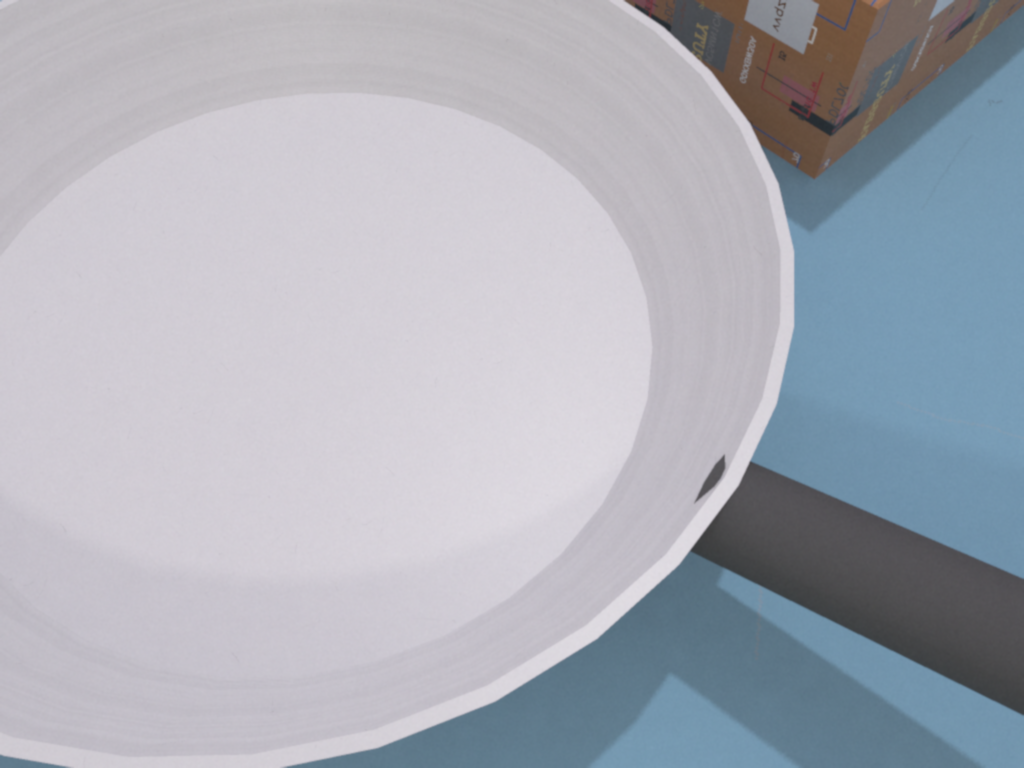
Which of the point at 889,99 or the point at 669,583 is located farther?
the point at 889,99

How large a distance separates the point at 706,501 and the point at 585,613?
32 millimetres

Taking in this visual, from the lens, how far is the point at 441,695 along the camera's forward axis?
0.543ft

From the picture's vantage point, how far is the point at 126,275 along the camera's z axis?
0.863 ft

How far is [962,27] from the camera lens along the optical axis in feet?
0.971

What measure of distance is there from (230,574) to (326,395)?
51 mm

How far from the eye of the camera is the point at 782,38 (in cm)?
26.3

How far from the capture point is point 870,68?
259mm

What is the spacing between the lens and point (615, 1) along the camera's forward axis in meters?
0.262

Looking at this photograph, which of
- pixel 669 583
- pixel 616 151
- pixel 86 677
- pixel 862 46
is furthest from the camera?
pixel 616 151

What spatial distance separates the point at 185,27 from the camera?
11.26 inches

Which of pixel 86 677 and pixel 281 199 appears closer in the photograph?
pixel 86 677

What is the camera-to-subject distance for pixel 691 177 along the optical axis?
0.815ft

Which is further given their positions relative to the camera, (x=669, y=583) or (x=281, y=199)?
(x=281, y=199)

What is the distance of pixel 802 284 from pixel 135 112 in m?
0.206

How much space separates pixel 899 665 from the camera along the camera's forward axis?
0.209m

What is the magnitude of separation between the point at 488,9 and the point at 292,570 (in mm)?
174

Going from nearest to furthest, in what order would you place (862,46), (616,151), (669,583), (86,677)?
(86,677) → (669,583) → (862,46) → (616,151)

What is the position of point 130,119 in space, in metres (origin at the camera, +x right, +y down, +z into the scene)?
(-0.117, -0.081, 0.288)

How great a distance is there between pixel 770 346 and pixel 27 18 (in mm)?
223

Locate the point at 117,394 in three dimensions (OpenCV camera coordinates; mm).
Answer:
(-101, 3, 242)

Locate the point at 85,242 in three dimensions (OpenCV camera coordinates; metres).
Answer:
(-0.122, -0.040, 0.270)

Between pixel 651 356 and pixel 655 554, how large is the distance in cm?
8.1
